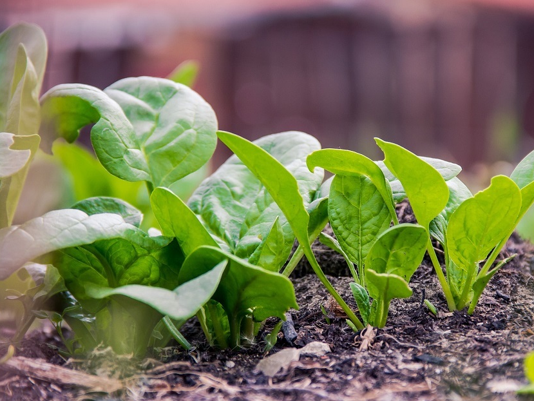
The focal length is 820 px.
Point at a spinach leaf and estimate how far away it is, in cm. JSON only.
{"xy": [285, 202], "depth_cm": 41.7}
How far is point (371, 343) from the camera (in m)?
0.429
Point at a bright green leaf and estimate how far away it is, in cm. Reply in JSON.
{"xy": [171, 298], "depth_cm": 37.0}
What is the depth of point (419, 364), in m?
0.405
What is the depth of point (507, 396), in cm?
37.2
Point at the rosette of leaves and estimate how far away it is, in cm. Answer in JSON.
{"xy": [480, 210], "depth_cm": 41.3}
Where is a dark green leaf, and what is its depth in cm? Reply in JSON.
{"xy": [249, 195], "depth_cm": 48.4}
